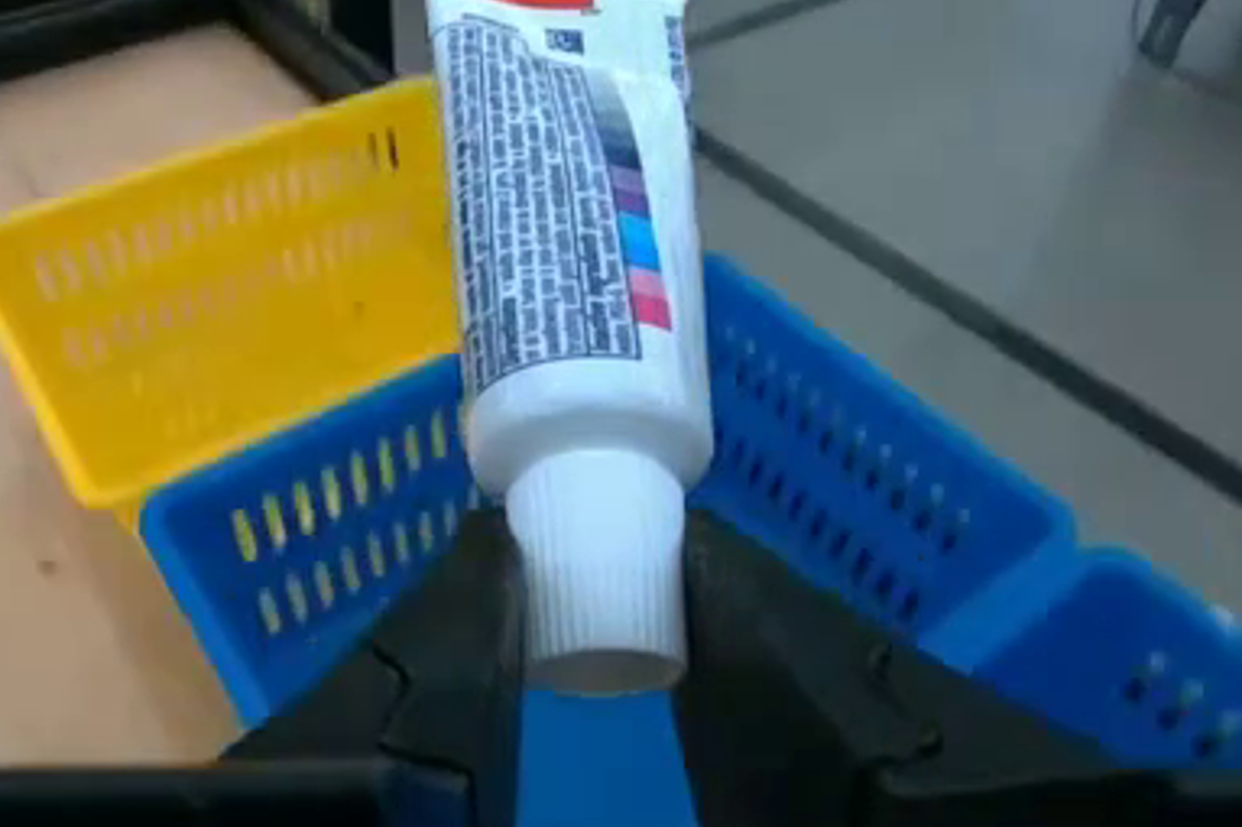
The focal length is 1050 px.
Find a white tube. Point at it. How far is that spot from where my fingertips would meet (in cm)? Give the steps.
Where the fingertips would meet: at (587, 553), depth: about 10.9 cm
White tube: at (559, 53), depth: about 12.7 cm
Forward = object depth - fingertip depth = 12.7 - 10.9 = 1.8 cm
Right of the fingertips: about -0.2 cm
Down from the fingertips: about -5.7 cm
Straight-line distance = sqrt(forward^2 + right^2 + down^2) = sqrt(1.8^2 + (-0.2)^2 + (-5.7)^2) = 6.0 cm
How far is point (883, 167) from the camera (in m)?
2.007
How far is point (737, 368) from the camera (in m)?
0.261
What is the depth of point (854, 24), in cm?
246.5
